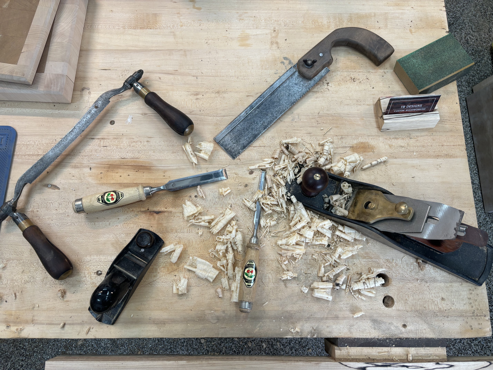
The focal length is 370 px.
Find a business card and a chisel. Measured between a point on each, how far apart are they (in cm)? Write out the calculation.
Business card: at (411, 104), depth ~ 62.2 cm
Chisel: at (141, 192), depth ~ 59.6 cm
Difference in the image plane ~ 47.6 cm
Depth difference = 62.2 - 59.6 = 2.6 cm
Distance = sqrt(difference in the image plane**2 + depth difference**2) = sqrt(47.6**2 + 2.6**2) = 47.7 cm
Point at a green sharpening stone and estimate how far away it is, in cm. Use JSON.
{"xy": [433, 66], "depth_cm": 64.9}
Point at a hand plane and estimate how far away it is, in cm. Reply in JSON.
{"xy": [124, 276], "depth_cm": 55.7}
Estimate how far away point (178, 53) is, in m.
0.689
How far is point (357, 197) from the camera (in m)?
0.585
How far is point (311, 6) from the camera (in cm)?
70.8
